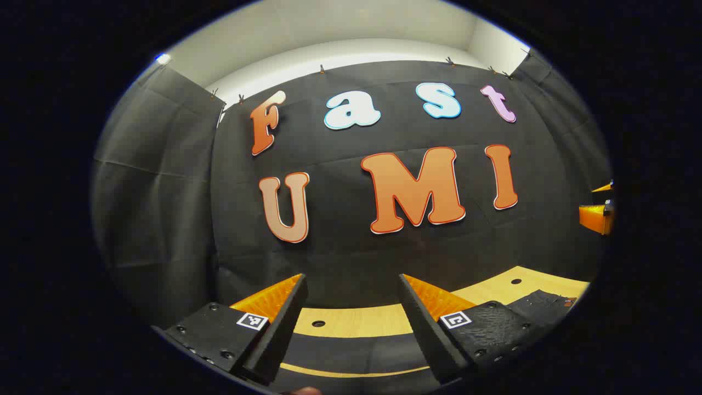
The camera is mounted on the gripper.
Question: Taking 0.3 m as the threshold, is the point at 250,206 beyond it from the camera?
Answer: yes

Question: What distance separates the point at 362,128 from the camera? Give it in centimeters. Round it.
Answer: I'd say 66 cm.

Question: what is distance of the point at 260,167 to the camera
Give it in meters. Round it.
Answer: 0.73 m, roughly.

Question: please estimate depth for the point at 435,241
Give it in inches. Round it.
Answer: 23 in or so.

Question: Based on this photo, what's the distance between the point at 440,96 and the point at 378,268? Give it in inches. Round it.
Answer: About 35 in, straight-line.

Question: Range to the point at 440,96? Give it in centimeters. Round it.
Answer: 57 cm, roughly.

